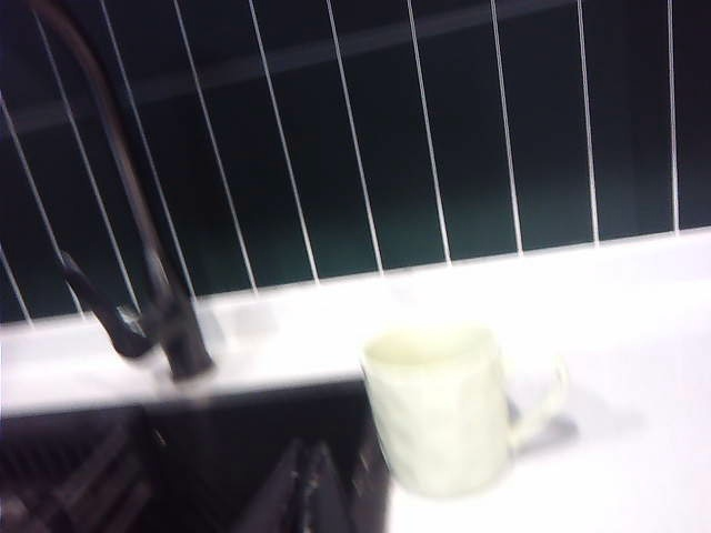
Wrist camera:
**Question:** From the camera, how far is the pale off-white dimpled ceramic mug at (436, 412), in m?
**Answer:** Roughly 0.292 m

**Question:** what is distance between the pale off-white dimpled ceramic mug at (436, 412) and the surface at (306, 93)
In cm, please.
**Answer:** Roughly 36.5 cm

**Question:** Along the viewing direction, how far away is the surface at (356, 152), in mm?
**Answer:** Roughly 536 mm

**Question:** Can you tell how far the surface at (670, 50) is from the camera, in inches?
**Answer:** Roughly 18.5 in

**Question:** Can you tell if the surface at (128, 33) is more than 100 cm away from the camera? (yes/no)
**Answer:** No

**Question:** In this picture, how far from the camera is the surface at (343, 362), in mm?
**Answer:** Roughly 506 mm

